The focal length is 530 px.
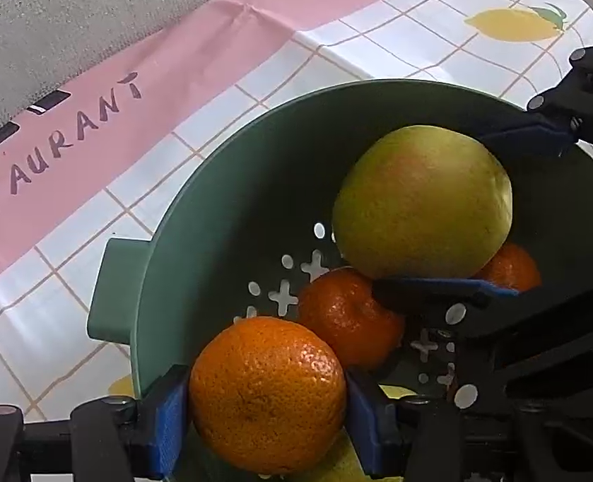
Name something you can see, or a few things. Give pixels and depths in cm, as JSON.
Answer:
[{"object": "orange", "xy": [270, 393], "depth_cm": 12.2}, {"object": "yellow-green apple", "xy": [422, 202], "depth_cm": 18.3}, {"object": "green colander bowl", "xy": [213, 177], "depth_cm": 17.7}]

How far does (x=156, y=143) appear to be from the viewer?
0.280 metres

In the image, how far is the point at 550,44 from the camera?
330 millimetres

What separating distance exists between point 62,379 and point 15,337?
0.034 m

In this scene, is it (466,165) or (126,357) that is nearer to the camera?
(466,165)

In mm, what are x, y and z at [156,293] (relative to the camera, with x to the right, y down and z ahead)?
(-43, 16, 158)

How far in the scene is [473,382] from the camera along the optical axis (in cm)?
13.2

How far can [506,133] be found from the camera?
18.7 cm

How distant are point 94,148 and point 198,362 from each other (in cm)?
19.1

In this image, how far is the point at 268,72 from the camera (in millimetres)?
304

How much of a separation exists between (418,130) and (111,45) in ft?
0.816

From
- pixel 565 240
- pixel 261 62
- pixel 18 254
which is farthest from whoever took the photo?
pixel 261 62

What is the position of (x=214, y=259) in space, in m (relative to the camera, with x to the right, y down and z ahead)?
(-0.031, 0.007, 0.197)

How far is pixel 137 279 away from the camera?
15.1 centimetres

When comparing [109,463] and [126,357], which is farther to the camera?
[126,357]

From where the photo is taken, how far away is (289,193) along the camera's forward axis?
0.711 feet

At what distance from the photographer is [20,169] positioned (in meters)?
0.272

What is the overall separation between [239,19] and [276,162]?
0.558 ft
